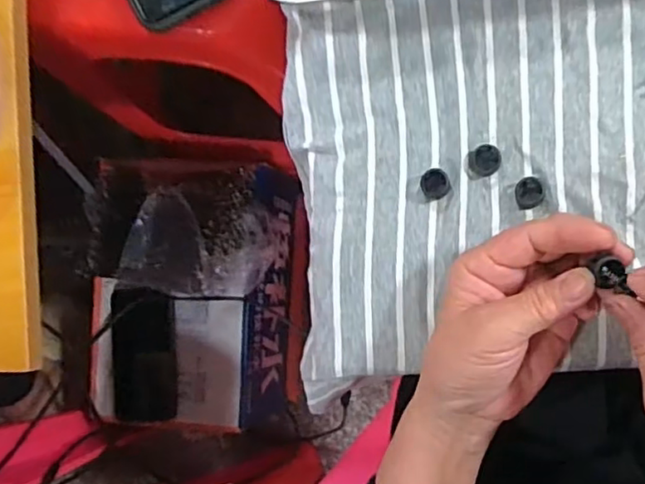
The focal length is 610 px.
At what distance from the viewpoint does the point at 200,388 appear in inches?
31.13

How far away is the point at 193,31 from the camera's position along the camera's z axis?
529mm

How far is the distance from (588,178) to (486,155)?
0.061 m

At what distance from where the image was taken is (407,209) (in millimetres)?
374

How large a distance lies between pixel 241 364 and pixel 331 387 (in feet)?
1.274

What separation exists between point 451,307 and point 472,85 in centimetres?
13.6

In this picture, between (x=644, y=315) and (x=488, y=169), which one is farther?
(x=488, y=169)

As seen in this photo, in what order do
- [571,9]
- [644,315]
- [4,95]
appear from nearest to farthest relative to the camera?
[644,315] → [571,9] → [4,95]

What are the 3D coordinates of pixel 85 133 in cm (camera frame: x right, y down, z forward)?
(-30.2, -13.7, 88.0)

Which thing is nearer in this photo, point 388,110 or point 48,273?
point 388,110

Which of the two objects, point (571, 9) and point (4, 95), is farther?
point (4, 95)

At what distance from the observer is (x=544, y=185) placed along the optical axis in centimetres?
35.0

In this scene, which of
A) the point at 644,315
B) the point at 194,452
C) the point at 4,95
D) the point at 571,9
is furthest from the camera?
the point at 194,452

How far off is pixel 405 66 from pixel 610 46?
0.393ft

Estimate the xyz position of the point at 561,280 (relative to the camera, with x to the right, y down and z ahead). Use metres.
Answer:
(0.119, 0.019, 0.290)

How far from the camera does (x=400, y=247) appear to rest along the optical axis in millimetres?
375

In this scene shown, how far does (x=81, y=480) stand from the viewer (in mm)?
753

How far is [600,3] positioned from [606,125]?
70 mm

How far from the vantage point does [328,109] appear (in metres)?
0.390

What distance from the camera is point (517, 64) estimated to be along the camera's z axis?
36.1 cm

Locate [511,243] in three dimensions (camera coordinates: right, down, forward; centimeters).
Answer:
(9.9, 0.1, 31.1)

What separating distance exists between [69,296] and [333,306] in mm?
697

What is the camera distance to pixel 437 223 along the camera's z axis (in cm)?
36.9
